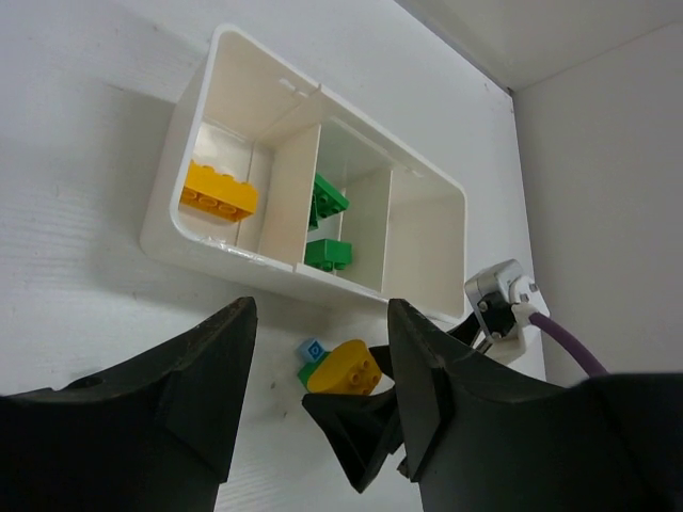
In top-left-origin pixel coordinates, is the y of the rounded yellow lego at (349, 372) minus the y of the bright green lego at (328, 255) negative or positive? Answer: positive
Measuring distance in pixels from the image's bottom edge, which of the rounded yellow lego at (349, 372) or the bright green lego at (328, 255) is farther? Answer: the bright green lego
